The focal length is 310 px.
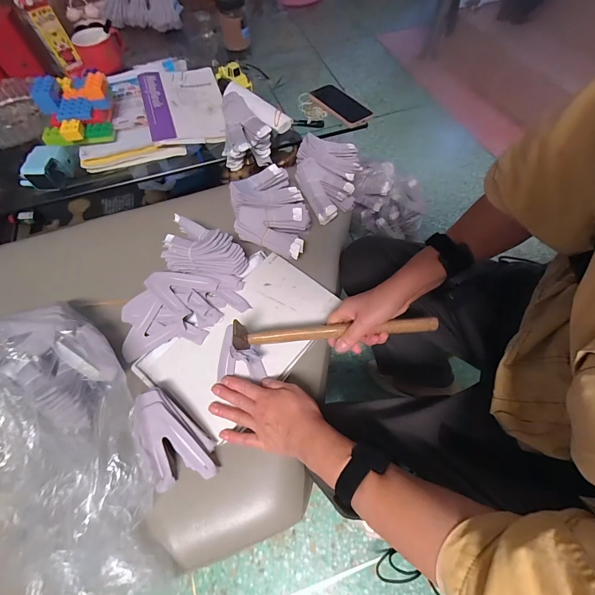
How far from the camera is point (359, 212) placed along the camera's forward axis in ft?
3.047

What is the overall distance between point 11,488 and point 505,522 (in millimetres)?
534

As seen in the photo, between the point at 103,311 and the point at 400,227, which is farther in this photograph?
the point at 400,227

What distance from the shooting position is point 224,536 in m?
0.398

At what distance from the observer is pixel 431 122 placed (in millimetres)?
1412

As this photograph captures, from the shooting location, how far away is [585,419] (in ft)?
0.735

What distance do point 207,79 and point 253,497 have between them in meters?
0.882

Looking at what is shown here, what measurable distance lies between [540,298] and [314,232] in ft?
1.215

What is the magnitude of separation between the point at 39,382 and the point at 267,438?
1.030 feet

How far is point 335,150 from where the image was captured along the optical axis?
639 mm

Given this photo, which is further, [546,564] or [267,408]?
[267,408]

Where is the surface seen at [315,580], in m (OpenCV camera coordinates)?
(0.036, 0.569, 0.618)

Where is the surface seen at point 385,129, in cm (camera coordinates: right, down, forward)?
(38.5, -73.7, 134.6)

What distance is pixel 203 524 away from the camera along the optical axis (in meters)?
0.399

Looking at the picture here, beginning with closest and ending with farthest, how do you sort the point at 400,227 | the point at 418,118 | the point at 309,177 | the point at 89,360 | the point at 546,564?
the point at 546,564, the point at 89,360, the point at 309,177, the point at 400,227, the point at 418,118

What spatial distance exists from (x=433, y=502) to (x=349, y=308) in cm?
23.3

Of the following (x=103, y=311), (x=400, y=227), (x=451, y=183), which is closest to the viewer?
(x=103, y=311)

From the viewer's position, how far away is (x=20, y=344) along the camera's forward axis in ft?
1.454

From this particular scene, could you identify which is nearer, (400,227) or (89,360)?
(89,360)

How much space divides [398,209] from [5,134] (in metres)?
0.964

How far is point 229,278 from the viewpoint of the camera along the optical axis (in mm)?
533

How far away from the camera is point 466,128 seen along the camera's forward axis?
1.422 m

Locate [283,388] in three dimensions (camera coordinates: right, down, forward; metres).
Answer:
(-0.018, 0.120, 0.406)
